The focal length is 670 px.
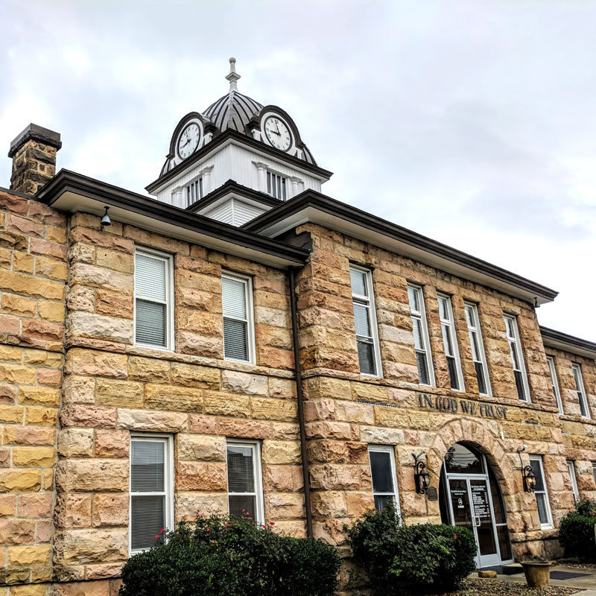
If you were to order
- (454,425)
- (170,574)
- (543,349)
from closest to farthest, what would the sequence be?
(170,574) → (454,425) → (543,349)

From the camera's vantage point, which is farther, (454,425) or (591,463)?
(591,463)

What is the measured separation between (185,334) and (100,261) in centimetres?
192

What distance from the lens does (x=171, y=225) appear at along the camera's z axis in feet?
39.1

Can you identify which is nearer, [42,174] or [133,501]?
[133,501]

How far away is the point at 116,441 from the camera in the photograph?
404 inches

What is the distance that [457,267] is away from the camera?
1694 centimetres

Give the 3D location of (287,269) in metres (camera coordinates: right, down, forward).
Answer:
(-0.23, -0.60, 14.12)

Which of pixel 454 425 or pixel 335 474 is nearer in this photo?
pixel 335 474

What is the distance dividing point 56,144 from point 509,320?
1294 centimetres

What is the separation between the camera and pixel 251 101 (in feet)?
90.1

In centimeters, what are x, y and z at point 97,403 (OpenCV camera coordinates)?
(-307, 161, 1027)

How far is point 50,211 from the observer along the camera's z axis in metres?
10.9

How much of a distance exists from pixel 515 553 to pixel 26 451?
1166 cm

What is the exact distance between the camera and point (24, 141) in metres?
12.6

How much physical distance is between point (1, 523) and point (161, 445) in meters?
2.70

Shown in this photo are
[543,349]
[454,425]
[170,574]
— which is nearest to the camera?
[170,574]

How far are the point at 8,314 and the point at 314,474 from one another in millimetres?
6105

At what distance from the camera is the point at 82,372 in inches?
403

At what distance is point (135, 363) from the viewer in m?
11.0

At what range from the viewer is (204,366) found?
11.9 metres

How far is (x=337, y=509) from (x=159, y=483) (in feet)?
11.3

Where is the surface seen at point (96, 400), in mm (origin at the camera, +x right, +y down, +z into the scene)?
(-3078, 1564, 10266)
